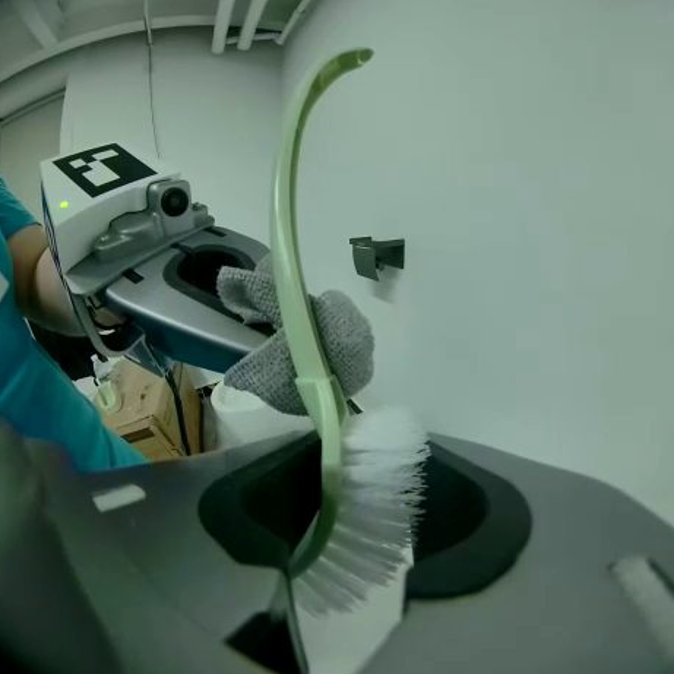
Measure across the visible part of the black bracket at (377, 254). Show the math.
Real size ≈ 12.1 cm
Endpoints: (377, 241), (377, 279)
Size in pixels = 279 - 241 = 38 px
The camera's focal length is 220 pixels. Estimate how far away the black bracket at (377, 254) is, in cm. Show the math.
Depth = focal length * real size / size in pixels = 220 * 12.1 / 38 = 70.1 cm
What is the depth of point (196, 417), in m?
1.210
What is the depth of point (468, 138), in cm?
40.7
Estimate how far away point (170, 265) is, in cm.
9.0
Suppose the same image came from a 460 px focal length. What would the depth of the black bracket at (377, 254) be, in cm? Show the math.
Depth = focal length * real size / size in pixels = 460 * 12.1 / 38 = 146.5 cm
